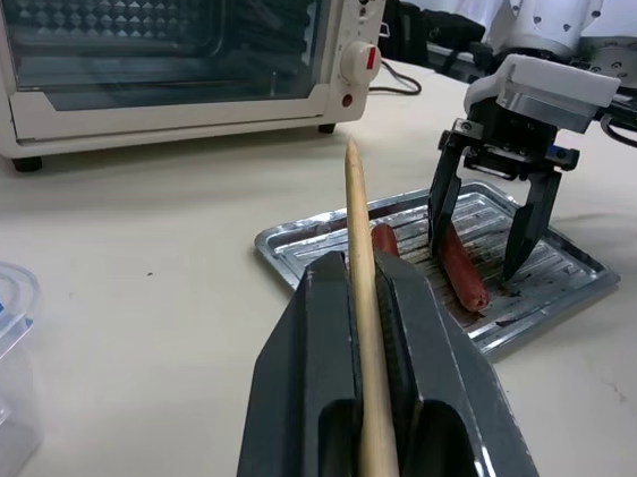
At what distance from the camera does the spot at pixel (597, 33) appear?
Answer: In this image, the depth of the spot at pixel (597, 33) is roughly 27.9 cm.
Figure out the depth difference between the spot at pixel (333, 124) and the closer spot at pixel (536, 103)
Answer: Seen from the camera, the spot at pixel (333, 124) lies further off than the spot at pixel (536, 103) by about 26.1 cm.
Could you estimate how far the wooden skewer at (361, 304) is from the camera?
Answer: The camera is separated from the wooden skewer at (361, 304) by 8.0 cm.
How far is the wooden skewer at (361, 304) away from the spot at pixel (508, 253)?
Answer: The segment joining the wooden skewer at (361, 304) and the spot at pixel (508, 253) has a length of 25.2 cm.
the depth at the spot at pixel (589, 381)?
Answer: Along the camera's viewing axis, the spot at pixel (589, 381) is 24.0 cm out.
